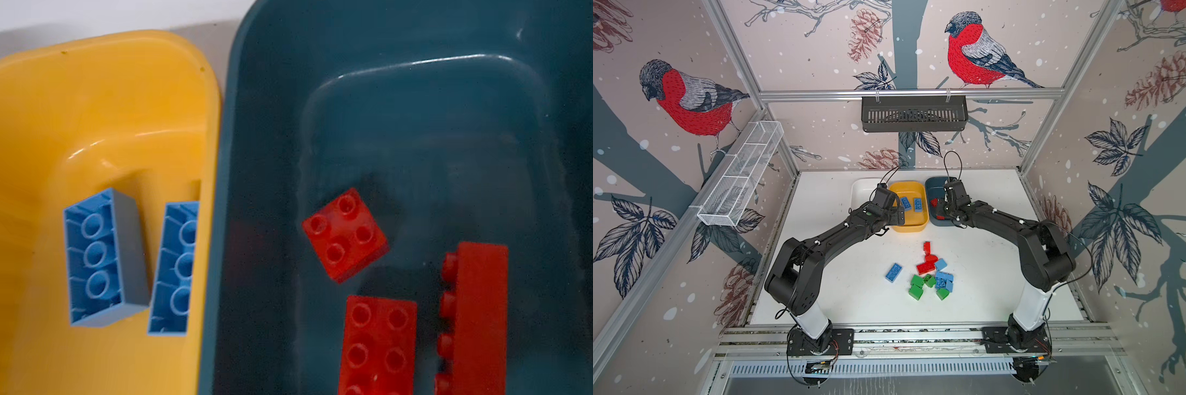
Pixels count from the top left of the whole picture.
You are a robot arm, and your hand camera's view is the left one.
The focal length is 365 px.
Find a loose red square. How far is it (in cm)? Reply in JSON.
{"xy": [345, 234], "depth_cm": 17.5}
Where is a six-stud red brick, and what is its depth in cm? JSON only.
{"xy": [377, 354], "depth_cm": 15.8}
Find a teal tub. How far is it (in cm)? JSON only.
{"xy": [442, 17], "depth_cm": 18.5}
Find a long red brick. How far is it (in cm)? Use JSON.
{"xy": [477, 333], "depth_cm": 14.2}
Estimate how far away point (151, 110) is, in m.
0.22
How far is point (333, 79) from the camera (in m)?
0.21
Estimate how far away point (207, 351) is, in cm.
12.6
